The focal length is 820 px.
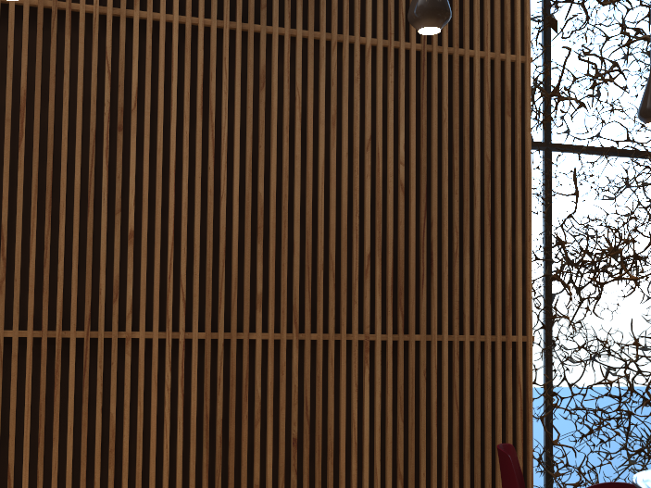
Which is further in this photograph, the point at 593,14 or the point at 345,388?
the point at 593,14

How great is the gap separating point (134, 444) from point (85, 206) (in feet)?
4.67

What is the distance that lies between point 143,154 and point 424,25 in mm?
1926

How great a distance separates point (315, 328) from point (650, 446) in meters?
2.77

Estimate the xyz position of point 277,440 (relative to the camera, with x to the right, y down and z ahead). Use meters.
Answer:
(-0.30, 1.21, 5.00)

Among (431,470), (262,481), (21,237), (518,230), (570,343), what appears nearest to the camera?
(21,237)

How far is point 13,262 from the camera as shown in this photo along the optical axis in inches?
180

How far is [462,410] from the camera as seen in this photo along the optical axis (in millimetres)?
5442

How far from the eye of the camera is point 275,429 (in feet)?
16.4

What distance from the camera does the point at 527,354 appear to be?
5602mm

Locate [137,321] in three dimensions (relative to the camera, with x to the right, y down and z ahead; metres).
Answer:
(-1.11, 0.46, 4.79)

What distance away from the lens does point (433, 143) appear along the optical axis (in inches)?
216

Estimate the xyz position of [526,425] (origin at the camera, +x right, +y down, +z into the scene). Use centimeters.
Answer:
(135, 123, 559)

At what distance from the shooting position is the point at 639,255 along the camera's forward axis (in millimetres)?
6535

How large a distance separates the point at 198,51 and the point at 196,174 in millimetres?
756

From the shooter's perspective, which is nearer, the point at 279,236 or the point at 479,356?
the point at 279,236

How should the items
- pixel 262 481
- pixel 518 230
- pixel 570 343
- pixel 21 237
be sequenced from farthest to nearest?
pixel 570 343 → pixel 518 230 → pixel 262 481 → pixel 21 237

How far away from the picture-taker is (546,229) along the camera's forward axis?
6.13 m

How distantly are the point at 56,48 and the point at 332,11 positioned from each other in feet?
5.76

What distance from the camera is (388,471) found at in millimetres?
5176

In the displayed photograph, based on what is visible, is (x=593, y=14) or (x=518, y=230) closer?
(x=518, y=230)

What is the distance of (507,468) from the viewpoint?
485 centimetres

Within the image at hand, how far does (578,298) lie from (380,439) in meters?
2.10
